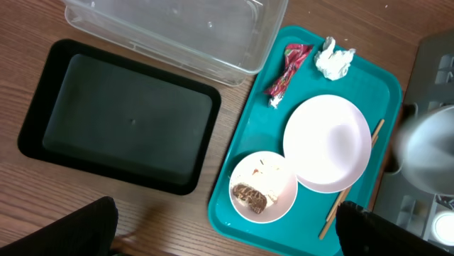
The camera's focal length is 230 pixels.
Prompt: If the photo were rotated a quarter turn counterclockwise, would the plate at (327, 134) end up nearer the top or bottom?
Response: top

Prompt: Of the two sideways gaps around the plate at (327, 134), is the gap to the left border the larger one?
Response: yes

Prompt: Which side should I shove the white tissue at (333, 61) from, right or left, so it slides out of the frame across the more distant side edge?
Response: right

